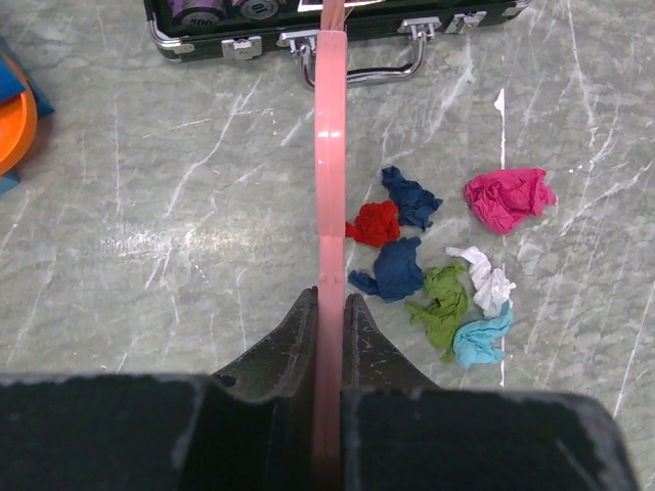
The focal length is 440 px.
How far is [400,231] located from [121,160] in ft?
0.729

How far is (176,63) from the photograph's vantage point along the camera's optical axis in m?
0.347

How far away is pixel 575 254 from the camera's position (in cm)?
38.9

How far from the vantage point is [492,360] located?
35.0cm

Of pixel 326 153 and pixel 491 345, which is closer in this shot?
pixel 326 153

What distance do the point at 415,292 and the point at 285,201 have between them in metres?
0.130

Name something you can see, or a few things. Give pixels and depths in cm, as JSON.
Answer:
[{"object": "thin pink brush", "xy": [330, 153], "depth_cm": 11.4}]

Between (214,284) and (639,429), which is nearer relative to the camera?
(214,284)

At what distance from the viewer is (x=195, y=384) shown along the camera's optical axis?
0.116ft

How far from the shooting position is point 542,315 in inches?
15.00

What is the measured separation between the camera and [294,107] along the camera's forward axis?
35.8 centimetres

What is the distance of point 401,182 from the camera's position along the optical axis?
35.4 cm

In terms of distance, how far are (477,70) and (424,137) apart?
8.2cm

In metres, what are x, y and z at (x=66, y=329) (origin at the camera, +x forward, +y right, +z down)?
(0.327, -0.188, 0.061)

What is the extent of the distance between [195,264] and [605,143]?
0.382 metres

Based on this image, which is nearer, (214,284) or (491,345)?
(214,284)

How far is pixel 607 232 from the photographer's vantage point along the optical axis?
1.293 feet

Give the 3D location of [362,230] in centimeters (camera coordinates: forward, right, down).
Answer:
(34.4, 2.8, -1.1)
